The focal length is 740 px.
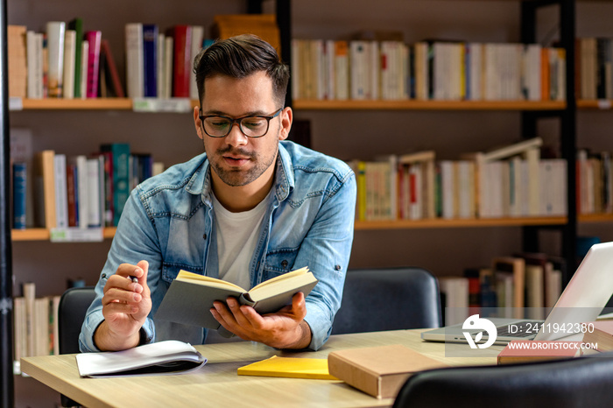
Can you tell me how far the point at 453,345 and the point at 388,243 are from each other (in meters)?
1.79

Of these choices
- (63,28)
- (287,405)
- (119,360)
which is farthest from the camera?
(63,28)

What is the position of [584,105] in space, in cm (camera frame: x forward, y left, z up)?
(310, -116, 41)

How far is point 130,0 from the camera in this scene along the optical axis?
2887 mm

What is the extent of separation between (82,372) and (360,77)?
1.93 m

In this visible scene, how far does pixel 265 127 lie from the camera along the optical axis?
5.18 ft

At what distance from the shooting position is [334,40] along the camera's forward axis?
3148 millimetres

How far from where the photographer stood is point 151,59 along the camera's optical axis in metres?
2.64

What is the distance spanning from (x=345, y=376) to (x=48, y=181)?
176cm

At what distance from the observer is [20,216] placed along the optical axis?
101 inches

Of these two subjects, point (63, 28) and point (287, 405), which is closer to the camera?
point (287, 405)

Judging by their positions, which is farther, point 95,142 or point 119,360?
point 95,142

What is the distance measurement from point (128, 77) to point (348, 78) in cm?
84

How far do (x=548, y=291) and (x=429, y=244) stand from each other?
21.2 inches

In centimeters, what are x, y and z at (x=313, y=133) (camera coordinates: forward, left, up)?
(313, -3, 30)

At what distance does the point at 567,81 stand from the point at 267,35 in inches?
50.4

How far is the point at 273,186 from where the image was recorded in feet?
5.61

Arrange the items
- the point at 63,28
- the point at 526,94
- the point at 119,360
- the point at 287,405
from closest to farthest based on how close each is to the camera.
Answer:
the point at 287,405 → the point at 119,360 → the point at 63,28 → the point at 526,94

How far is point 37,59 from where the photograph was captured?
2531 mm

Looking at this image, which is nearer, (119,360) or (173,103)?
(119,360)

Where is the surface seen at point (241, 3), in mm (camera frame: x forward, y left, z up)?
(3027, 266, 820)

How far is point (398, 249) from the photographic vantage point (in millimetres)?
3256

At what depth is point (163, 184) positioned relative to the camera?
5.47 ft
